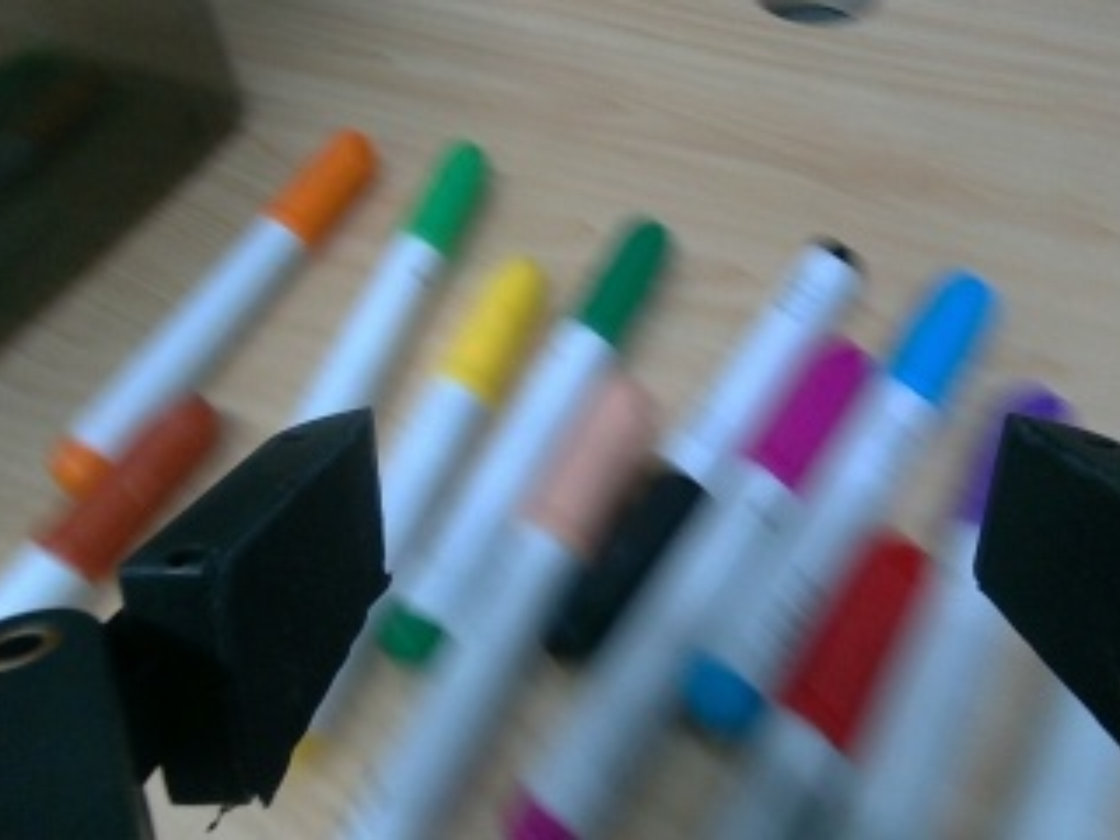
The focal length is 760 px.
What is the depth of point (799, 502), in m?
0.166
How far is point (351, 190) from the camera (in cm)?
23.8
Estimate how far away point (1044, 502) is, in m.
0.079
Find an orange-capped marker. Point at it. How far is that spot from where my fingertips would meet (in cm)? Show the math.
Where the fingertips would meet: at (664, 463), depth ≈ 11.2 cm
Orange-capped marker: at (190, 341), depth ≈ 20.1 cm
Forward = object depth - fingertip depth = 20.1 - 11.2 = 8.9 cm
Right of the fingertips ≈ -11.8 cm
Down from the fingertips ≈ -2.7 cm
Distance = sqrt(forward^2 + right^2 + down^2) = sqrt(8.9^2 + (-11.8)^2 + (-2.7)^2) = 15.0 cm
